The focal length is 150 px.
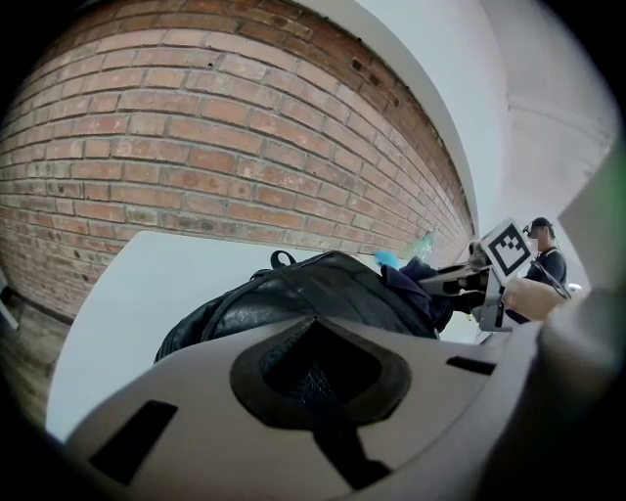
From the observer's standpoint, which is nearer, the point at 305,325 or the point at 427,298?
the point at 305,325

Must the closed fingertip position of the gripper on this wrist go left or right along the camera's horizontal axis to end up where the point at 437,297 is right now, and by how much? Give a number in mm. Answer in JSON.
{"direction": "right", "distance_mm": 192}

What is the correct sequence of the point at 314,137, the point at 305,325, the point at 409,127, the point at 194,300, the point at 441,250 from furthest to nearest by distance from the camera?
the point at 441,250 → the point at 409,127 → the point at 314,137 → the point at 194,300 → the point at 305,325

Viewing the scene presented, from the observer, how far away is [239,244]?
41.5 cm

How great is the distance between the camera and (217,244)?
376 mm

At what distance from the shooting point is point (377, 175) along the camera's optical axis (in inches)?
19.25

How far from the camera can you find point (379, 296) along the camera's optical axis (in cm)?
20.2

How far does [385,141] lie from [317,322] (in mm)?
596

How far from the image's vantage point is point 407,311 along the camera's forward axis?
0.184 metres

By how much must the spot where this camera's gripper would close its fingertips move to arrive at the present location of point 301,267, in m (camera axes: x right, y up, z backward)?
(-0.023, 0.023, -0.109)

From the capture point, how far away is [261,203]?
391 millimetres

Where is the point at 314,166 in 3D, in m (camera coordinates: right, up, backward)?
(0.007, 0.231, -0.393)

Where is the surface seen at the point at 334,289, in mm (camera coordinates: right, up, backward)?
(29, -55, -188)

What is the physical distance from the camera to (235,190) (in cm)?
34.5

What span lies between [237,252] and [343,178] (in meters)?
0.396

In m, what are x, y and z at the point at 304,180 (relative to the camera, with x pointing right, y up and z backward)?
(-0.021, 0.192, -0.404)

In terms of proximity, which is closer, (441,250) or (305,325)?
(305,325)

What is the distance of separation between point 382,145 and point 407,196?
0.295m

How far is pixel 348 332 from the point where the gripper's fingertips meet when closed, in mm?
33

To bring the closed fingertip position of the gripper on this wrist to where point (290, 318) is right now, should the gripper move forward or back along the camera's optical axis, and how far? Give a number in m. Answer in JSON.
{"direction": "forward", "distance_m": 0.030}

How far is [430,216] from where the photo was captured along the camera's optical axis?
0.799 m

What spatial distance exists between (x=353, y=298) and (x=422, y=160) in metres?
0.739

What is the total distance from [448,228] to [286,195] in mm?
1463

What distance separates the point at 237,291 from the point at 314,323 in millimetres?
104

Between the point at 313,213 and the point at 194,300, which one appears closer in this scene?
the point at 194,300

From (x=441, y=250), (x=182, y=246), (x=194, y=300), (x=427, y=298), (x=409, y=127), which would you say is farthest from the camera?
(x=441, y=250)

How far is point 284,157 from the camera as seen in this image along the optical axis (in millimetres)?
348
